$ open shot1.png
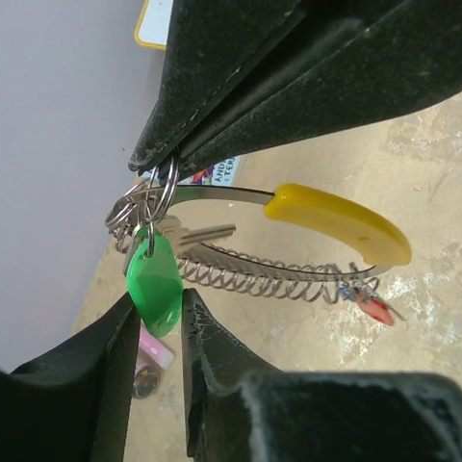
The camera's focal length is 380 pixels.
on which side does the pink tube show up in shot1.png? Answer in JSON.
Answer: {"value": "left"}
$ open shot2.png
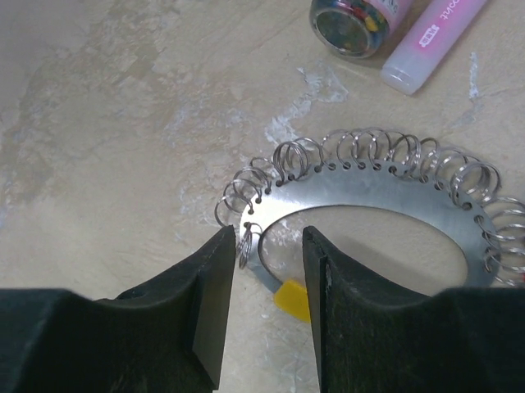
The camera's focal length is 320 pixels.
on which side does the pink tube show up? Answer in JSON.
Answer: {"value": "right"}
